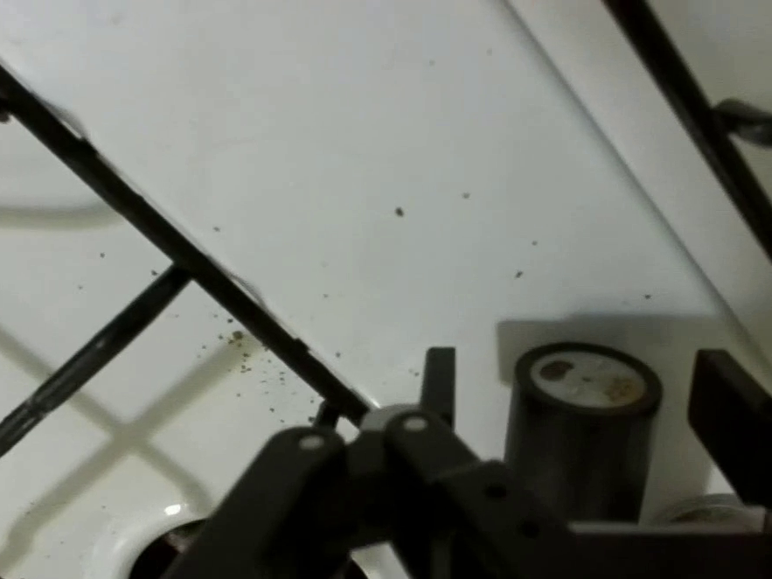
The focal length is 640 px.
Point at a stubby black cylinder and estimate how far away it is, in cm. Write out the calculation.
Position in the image: (584, 387)
Edges: (508, 419), (649, 445)
Size in pixels = sqrt((649 - 508)^2 + (445 - 419)^2) = 143 px
Actual size: about 3.7 cm
Distance = focal length * actual size / size in pixels = 640 * 3.7 / 143 = 16.6 cm
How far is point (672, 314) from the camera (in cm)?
18.2
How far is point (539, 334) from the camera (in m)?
0.185
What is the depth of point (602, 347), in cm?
18.5
